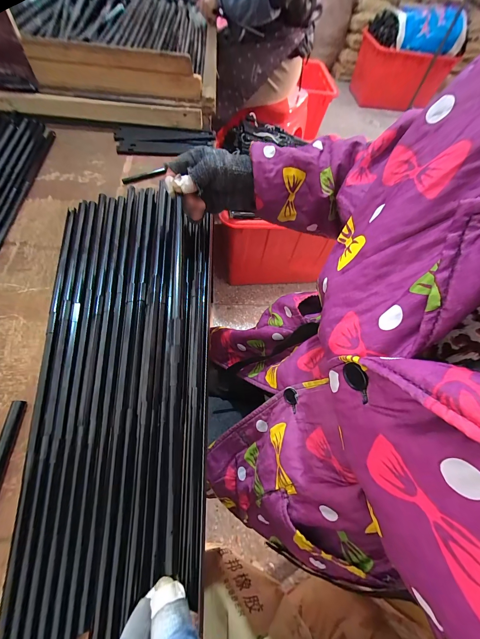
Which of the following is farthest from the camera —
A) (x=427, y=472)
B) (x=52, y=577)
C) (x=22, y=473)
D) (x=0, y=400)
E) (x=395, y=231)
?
(x=0, y=400)

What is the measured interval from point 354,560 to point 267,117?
4.518 feet

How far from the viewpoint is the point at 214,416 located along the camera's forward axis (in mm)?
434

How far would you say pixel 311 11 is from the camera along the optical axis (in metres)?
0.880

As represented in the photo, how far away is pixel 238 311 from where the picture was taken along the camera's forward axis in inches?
43.44

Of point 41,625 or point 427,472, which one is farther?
point 41,625

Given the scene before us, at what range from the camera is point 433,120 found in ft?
0.603

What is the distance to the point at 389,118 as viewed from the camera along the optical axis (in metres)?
2.139

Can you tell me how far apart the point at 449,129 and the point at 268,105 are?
1.180m

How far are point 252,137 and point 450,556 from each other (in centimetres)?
105.6

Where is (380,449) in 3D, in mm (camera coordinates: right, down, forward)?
(83, 77, 152)

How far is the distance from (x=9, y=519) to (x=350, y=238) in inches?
15.43

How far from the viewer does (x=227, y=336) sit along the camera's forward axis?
437 mm

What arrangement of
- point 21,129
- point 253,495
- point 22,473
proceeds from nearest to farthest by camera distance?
point 22,473, point 253,495, point 21,129

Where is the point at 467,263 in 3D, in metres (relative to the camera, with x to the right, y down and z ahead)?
(0.112, -0.028, 0.127)

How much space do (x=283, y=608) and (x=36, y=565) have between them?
16.25 inches

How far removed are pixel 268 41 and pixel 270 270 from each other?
0.765m

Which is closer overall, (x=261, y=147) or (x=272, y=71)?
(x=261, y=147)

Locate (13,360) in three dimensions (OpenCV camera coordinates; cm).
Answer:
(-25.9, 4.7, 29.6)

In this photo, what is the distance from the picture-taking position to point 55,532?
8.93 inches

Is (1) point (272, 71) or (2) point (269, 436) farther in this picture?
(1) point (272, 71)

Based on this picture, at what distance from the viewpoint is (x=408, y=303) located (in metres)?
0.157

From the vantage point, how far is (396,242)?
17.9 cm
